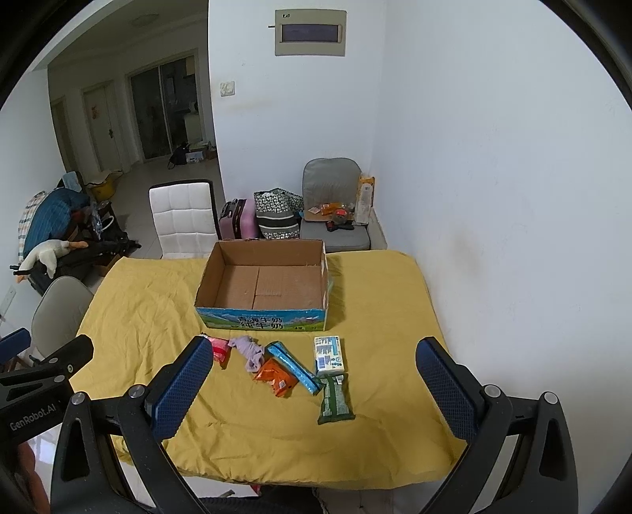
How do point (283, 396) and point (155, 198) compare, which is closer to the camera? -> Point (283, 396).
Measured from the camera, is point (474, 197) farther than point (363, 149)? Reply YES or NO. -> NO.
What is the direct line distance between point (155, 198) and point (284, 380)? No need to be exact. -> 110 cm.
